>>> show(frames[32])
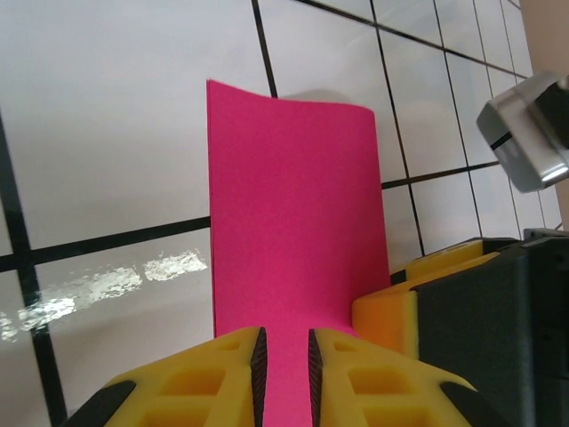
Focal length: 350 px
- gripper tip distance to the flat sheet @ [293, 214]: 68 millimetres
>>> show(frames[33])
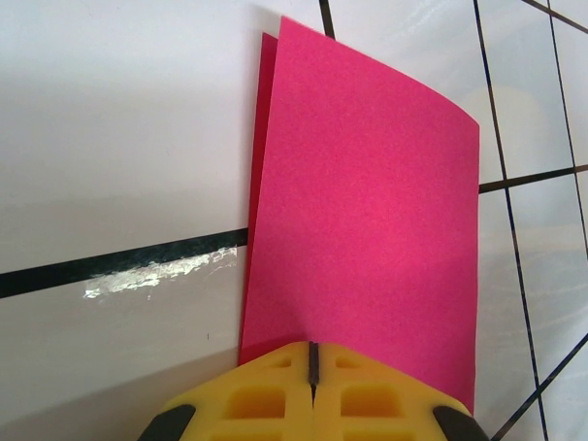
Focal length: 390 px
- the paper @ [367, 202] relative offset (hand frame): 16 millimetres to the right, then 26 millimetres up, then 37 millimetres forward
